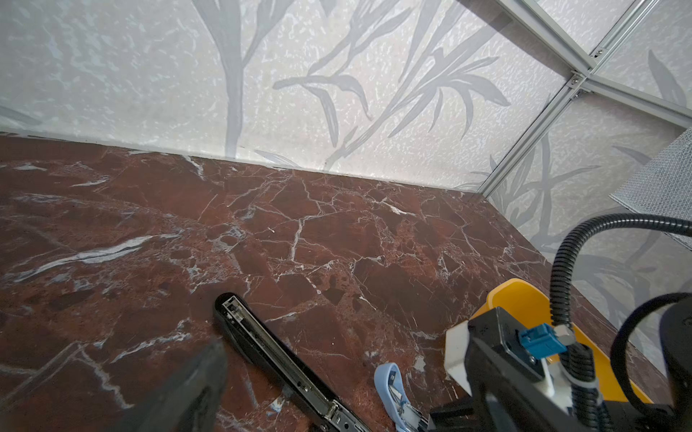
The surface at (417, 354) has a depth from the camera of 31 cm.
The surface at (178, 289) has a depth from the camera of 25 cm.
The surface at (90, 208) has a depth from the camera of 28 cm.
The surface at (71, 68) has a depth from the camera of 32 cm.
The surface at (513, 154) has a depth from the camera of 77 cm.
